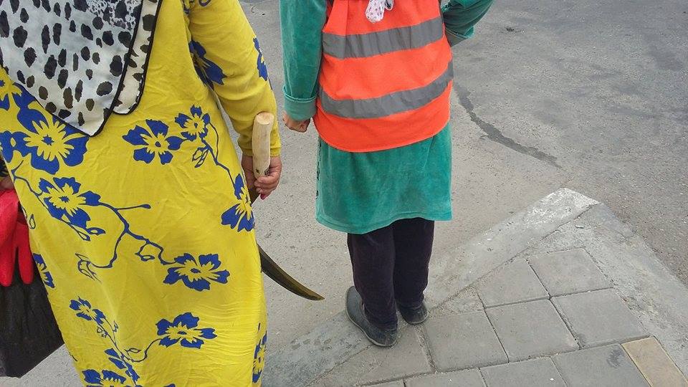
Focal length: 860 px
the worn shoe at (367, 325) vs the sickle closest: sickle
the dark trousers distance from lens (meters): 2.57
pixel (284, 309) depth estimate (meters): 3.01
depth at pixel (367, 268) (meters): 2.54
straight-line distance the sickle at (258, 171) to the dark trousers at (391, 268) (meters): 0.62
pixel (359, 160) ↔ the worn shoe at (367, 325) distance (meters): 0.72
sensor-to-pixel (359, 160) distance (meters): 2.27
